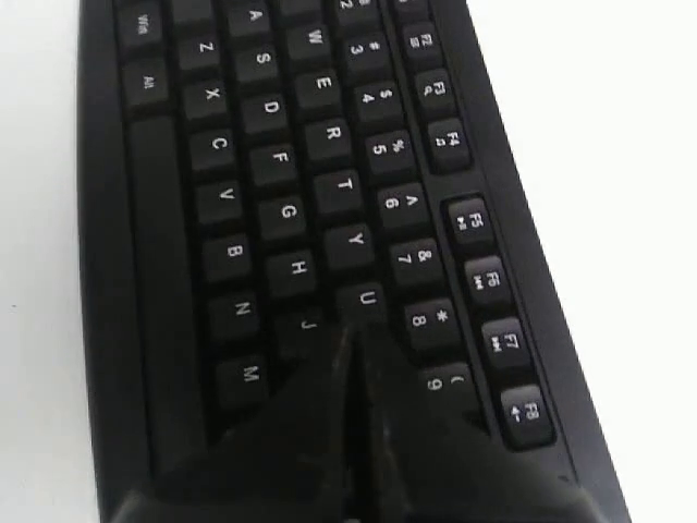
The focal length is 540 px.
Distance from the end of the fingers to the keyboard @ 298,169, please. 8.2 cm.
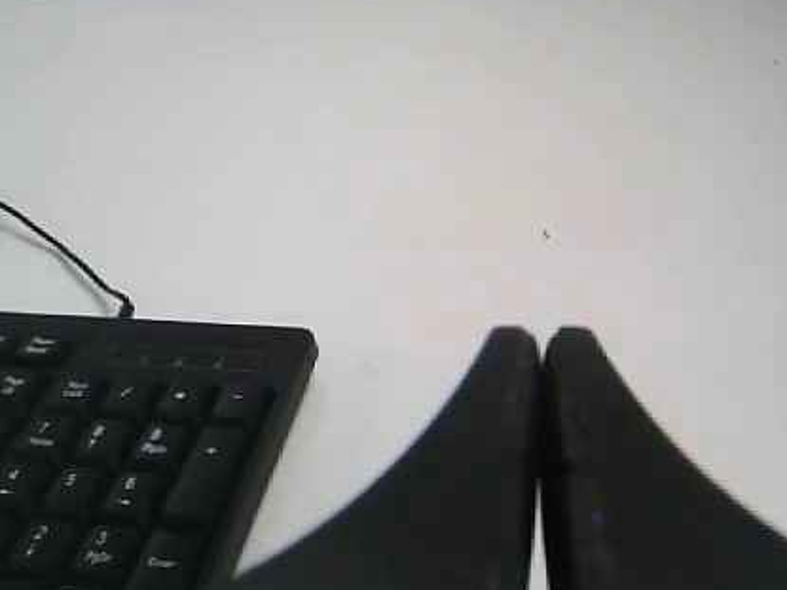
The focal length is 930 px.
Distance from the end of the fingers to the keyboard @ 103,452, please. 24.1 cm.
